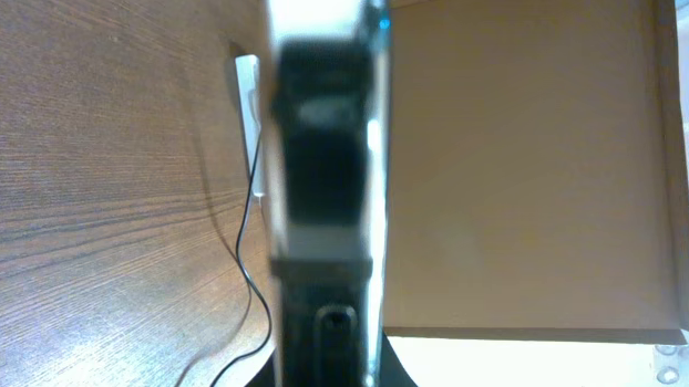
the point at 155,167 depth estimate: 33.5 cm.
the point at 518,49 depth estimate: 80.9 cm.
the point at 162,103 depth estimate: 35.4 cm.
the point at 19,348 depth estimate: 20.7 cm.
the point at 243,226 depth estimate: 48.9 cm.
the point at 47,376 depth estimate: 22.1 cm.
